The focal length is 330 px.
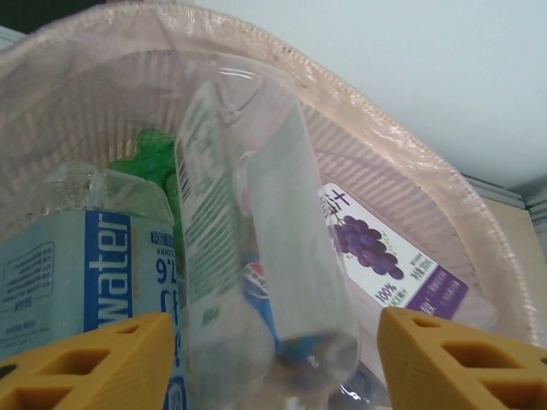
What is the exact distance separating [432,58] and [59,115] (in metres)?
0.55

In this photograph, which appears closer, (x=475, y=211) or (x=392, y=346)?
(x=392, y=346)

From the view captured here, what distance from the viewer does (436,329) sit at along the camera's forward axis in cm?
7.6

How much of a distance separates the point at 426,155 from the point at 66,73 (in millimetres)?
174

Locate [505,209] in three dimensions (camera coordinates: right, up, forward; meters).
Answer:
(0.550, -0.016, 0.769)

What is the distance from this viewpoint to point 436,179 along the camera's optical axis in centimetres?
18.8

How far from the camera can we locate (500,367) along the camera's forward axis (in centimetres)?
6.5

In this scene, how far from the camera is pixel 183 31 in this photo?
5.77 inches

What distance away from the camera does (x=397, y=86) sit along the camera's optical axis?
1.883 ft

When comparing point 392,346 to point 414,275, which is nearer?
point 392,346

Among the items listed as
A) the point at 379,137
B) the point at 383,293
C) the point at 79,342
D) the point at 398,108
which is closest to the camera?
the point at 79,342

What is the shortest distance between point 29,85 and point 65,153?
0.05 m

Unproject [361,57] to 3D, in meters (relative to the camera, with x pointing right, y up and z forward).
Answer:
(0.143, 0.228, 0.521)

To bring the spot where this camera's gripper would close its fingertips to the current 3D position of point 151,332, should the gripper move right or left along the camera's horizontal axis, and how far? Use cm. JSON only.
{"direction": "left", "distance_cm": 2.9}

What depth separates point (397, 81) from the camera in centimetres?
56.2

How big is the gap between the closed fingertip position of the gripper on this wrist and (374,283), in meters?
0.08

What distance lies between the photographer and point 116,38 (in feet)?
0.43

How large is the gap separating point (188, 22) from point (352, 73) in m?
0.46

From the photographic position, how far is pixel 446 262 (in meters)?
0.20

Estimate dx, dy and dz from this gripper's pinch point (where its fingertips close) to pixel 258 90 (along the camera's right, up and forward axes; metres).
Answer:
(-0.007, 0.093, 0.079)

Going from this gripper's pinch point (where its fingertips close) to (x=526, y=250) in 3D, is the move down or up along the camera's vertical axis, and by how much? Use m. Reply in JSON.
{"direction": "down", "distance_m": 0.073}

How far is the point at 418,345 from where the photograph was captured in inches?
2.74

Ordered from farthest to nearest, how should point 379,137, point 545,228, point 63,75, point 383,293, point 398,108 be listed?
point 545,228, point 398,108, point 379,137, point 383,293, point 63,75

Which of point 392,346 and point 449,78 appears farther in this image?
point 449,78

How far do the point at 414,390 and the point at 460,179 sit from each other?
14.5 centimetres

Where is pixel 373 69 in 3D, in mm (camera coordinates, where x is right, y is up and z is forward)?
(168, 218, 541)

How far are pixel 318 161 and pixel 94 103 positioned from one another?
4.95 inches
